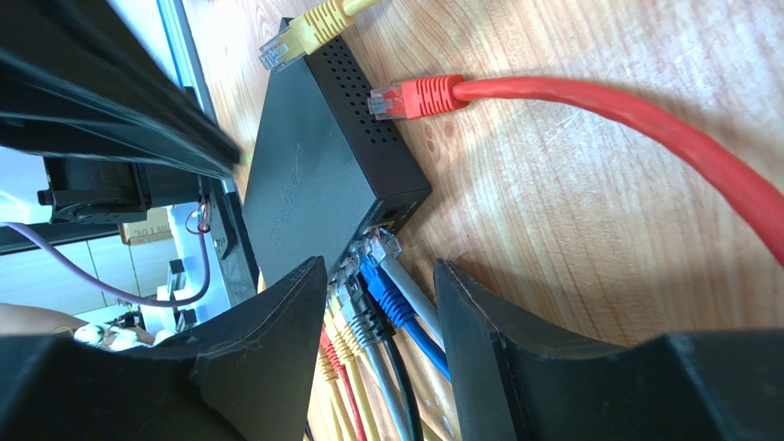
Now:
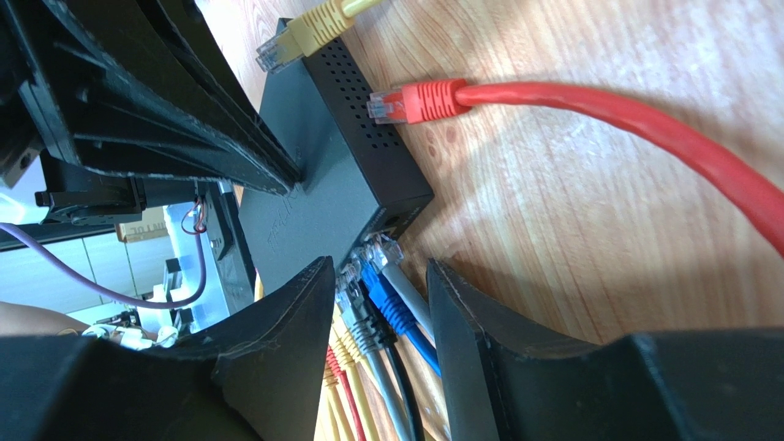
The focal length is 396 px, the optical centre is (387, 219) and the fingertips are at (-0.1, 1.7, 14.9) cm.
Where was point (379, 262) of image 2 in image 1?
[377, 255]
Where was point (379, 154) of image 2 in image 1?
[377, 149]
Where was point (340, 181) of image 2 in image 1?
[340, 175]
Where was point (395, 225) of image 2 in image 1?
[393, 218]
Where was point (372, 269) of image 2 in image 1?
[371, 263]
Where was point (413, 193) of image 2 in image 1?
[411, 186]
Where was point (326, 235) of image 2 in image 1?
[326, 229]
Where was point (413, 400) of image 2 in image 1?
[411, 392]
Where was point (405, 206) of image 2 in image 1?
[402, 200]
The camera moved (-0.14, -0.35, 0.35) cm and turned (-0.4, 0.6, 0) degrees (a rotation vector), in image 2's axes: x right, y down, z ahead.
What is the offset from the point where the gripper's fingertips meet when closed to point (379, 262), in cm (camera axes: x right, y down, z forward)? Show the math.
In image 1: (377, 255)
Lens distortion: small
Without the rotation = (377, 255) rotated by (0.4, -0.6, 0) degrees = (373, 252)
Shift in y = 252 − 262 = -10 px
Pixels from centre = 252 − 219 = 33 px
Depth = (focal length × move down − pixels from centre × move ahead) / shift = (396 × (-0.35) − 33 × 0.35) / (-10) = (-138.6 − 11.55) / (-10) = -150.15 / (-10) = 15.0 cm
Right of the camera = (x − centre x) × depth / focal length = (379 − 387) × 15.0 / 396 = -0.3 cm
Down from the camera = (y − centre y) × depth / focal length = (262 − 219) × 15.0 / 396 = 1.6 cm
From the fingertips = (right, down, depth) − fingertips = (-0.3, 1.6, 15.0) − (-0.1, 1.7, 14.9) = (-0.2, -0.1, 0.1) cm
Between the fingers? yes
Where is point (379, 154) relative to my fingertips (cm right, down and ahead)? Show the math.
In image 1: (377, 149)
Lens distortion: small
Without the rotation = (377, 149) rotated by (0.4, -0.6, 0) degrees = (373, 146)
Shift in y = 146 − 154 = -8 px, too small to triangulate
Depth ≈ 14.6 cm
Right of the camera = (x − centre x) × depth / focal length = (379 − 387) × 14.6 / 396 = -0.3 cm
Down from the camera = (y − centre y) × depth / focal length = (154 − 219) × 14.6 / 396 = -2.4 cm
From the fingertips = (right, down, depth) − fingertips = (-0.3, -2.4, 14.6) − (-0.1, 1.7, 14.9) = (-0.2, -4.1, -0.3) cm
Between the fingers? no
